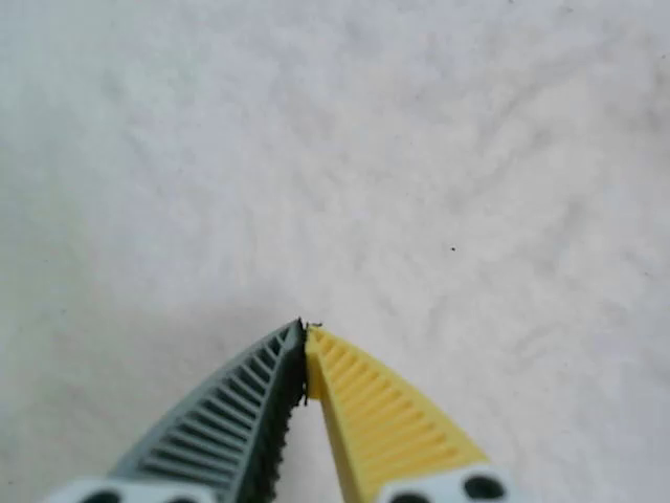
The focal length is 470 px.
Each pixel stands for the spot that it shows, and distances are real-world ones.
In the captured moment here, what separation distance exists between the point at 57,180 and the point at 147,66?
50mm

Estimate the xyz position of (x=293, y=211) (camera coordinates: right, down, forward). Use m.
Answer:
(-0.014, -0.014, 0.153)

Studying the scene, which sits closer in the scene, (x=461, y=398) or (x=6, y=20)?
(x=461, y=398)

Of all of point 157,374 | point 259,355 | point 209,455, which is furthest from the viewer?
point 157,374

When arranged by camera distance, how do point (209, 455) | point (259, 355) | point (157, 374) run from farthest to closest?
point (157, 374)
point (259, 355)
point (209, 455)

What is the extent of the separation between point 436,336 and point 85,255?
0.115 m

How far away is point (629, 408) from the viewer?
13.5 centimetres

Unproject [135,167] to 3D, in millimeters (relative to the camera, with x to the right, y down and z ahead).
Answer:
(-68, -29, 160)

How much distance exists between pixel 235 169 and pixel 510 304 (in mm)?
98

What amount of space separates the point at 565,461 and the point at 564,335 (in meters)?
0.035

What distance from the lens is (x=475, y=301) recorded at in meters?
0.143

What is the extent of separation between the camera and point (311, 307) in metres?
0.146

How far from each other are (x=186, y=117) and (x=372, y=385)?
0.366 ft

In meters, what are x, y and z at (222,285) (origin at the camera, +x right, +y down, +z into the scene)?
(-0.036, 0.010, 0.149)

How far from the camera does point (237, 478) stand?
0.081 metres

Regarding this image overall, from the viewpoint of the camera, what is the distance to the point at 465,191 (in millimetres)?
151

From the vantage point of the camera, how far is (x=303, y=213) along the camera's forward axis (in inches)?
6.01

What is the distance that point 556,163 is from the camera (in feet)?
0.494

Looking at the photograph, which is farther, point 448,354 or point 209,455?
point 448,354

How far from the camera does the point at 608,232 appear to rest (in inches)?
5.71

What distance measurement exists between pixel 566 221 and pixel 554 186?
0.039ft

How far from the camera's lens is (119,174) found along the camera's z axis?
0.159 m

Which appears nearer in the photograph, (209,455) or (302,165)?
(209,455)
